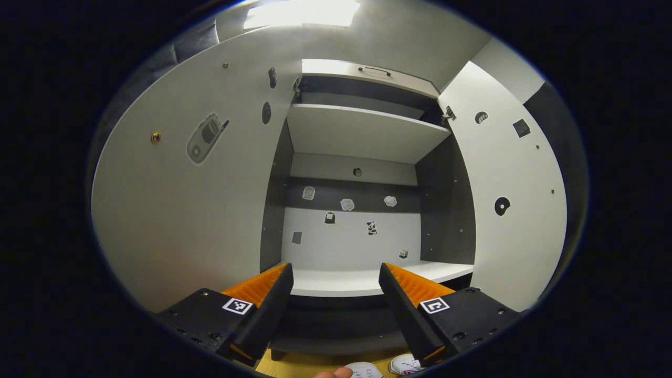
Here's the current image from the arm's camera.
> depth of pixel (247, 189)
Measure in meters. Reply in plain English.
From where the picture was taken, pixel (247, 189) is about 0.190 m away.
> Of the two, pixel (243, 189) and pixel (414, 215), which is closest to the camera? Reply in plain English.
Between pixel (243, 189) and pixel (414, 215), the one closer to the camera is pixel (243, 189).
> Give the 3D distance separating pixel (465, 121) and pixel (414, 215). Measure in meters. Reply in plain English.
A straight line from pixel (465, 121) to pixel (414, 215) would be 0.402 m long.
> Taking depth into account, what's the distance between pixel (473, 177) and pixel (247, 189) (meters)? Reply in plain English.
Measured in 3D, the distance from pixel (473, 177) to pixel (247, 189) is 0.465 m.
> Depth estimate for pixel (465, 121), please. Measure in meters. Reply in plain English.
The depth of pixel (465, 121) is 0.314 m.
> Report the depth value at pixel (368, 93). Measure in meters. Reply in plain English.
The estimated depth of pixel (368, 93) from the camera is 0.469 m.
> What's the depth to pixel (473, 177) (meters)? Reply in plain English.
The camera is separated from pixel (473, 177) by 0.307 m.
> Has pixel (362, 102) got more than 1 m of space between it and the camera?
nope
